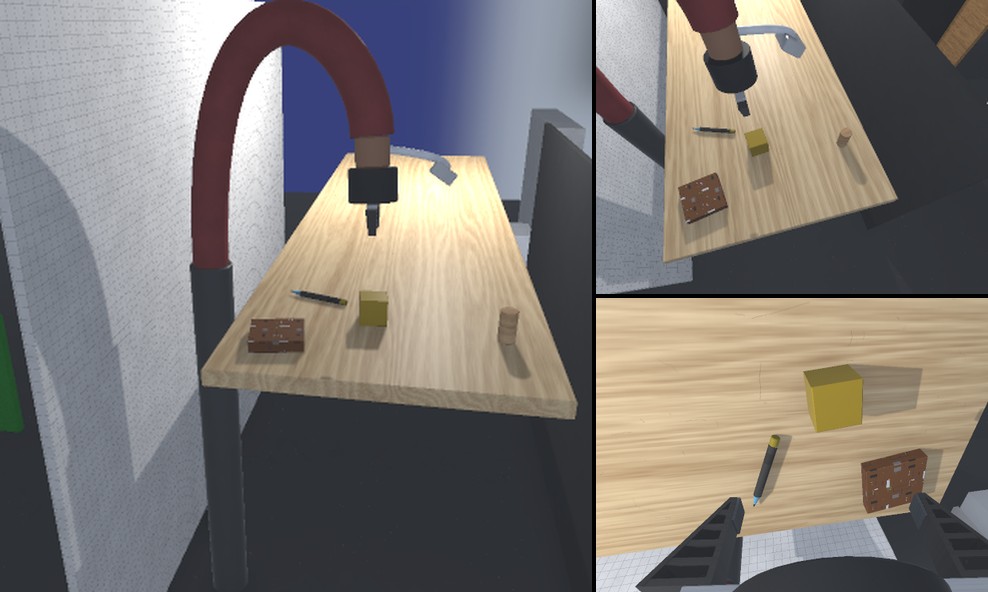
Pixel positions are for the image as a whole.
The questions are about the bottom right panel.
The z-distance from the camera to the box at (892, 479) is 320 millimeters.
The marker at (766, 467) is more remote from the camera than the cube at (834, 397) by 85 millimeters.
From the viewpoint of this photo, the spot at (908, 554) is 2252 millimeters away.
